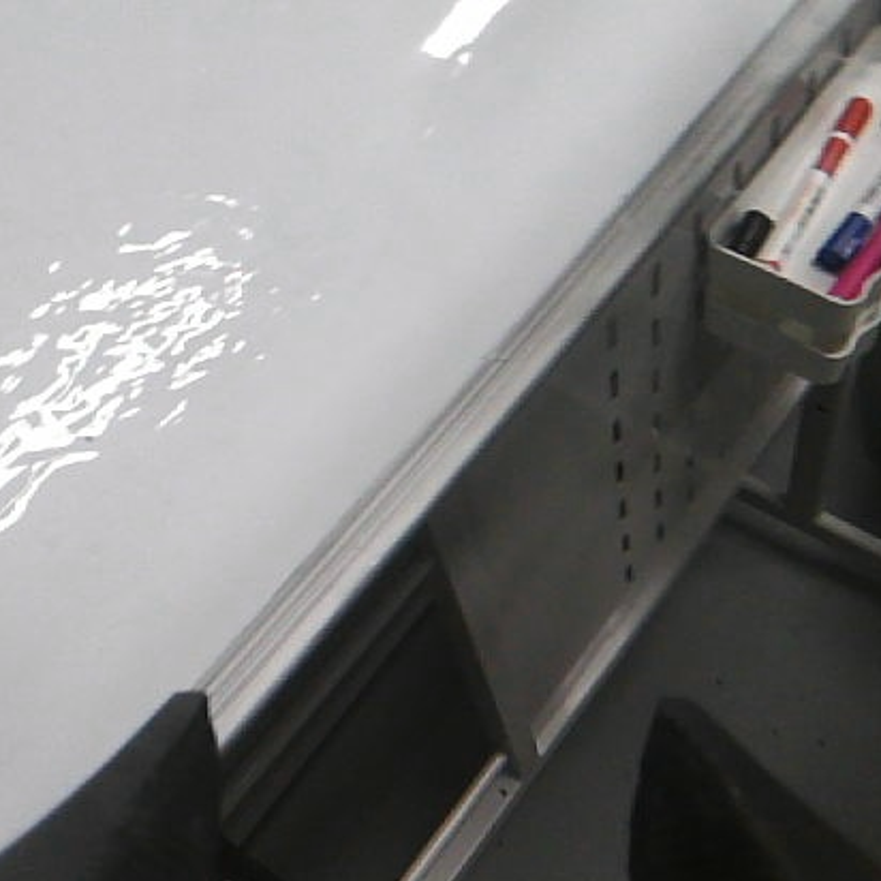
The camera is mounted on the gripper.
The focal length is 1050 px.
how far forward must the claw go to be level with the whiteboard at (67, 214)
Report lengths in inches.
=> roughly 7.6 inches
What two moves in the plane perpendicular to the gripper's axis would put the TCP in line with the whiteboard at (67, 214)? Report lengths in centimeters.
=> 9.4 centimeters to the left, then 3.6 centimeters up
